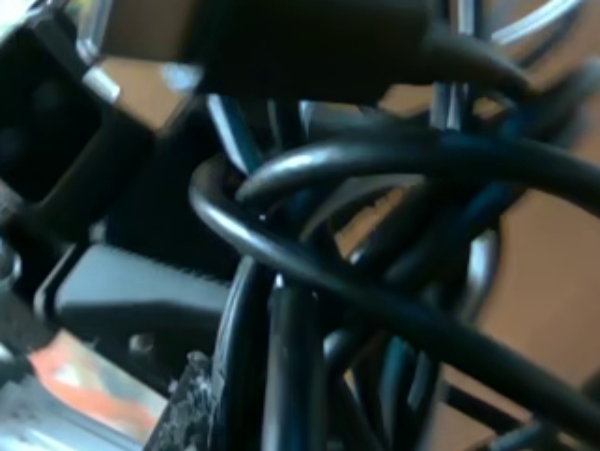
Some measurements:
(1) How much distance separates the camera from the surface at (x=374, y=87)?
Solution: About 12.0 cm.
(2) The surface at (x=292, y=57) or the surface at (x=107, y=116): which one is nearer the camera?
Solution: That's the surface at (x=292, y=57).
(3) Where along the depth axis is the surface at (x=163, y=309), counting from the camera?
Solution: It's roughly 14.8 cm from the lens.
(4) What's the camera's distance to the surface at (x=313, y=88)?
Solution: Roughly 11.7 cm from the viewpoint.
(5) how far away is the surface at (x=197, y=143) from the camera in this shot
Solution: 19.1 cm or so.
